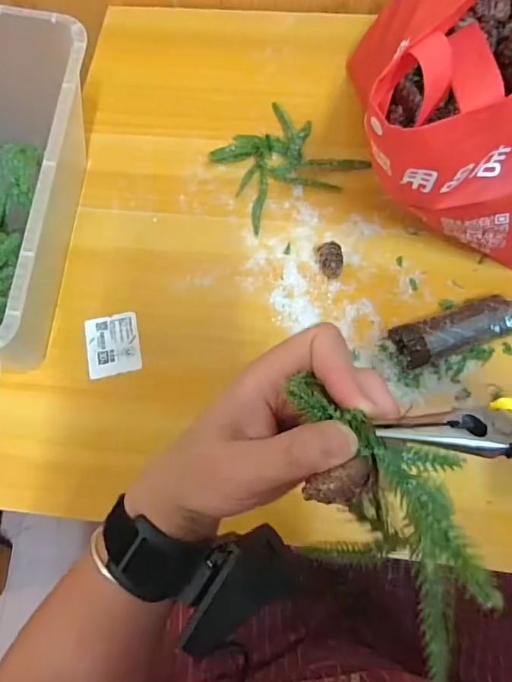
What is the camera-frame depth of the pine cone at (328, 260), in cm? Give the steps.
Edges: (329, 241), (329, 279)
Physical span parallel to the image plane ≈ 3.6 cm
Span in the image = 279 - 241 = 38 px
Focal length ≈ 480 px
Distance from the camera = focal length * physical span / span in the image = 480 * 3.6 / 38 = 45.5 cm
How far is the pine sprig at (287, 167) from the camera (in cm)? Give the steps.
Edges: (252, 230), (369, 161)
Physical span parallel to the image plane ≈ 13.9 cm
Span in the image = sqrt((369 - 252)^2 + (230 - 161)^2) = 136 px
Distance from the camera = focal length * physical span / span in the image = 480 * 13.9 / 136 = 49.1 cm
